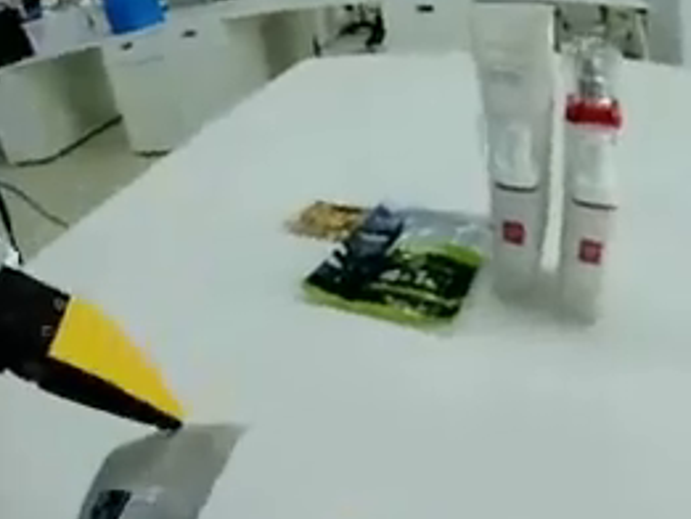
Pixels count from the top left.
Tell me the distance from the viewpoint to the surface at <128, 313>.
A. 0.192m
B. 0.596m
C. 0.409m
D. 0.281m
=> C
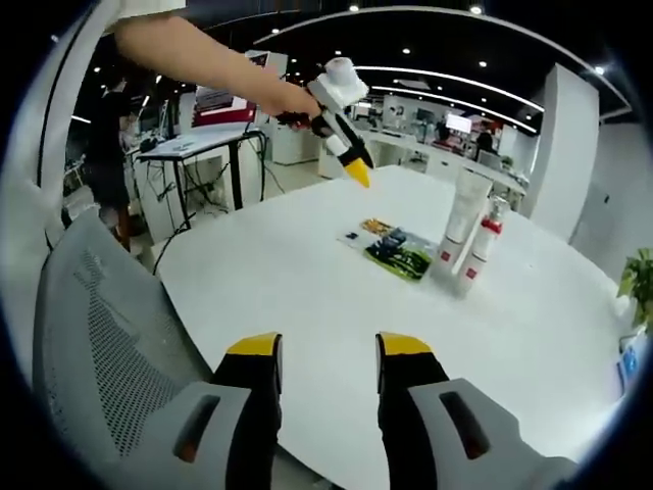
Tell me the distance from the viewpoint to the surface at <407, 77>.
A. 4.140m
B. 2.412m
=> A
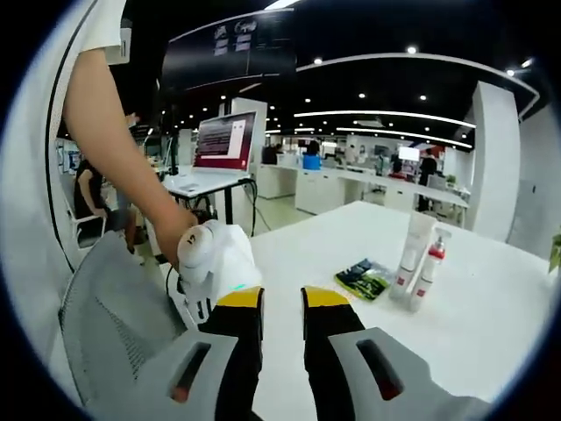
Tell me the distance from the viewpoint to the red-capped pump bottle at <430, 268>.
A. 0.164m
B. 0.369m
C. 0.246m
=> C
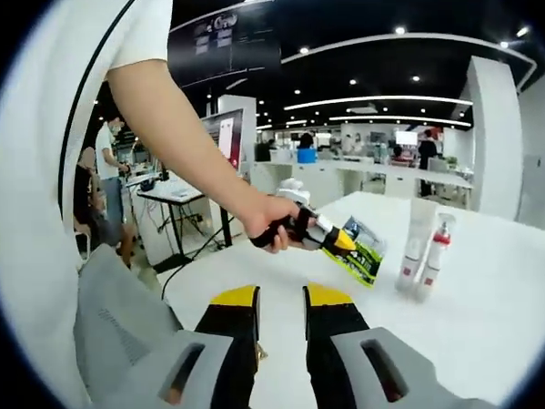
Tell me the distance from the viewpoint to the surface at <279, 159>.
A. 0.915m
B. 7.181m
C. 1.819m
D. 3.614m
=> D
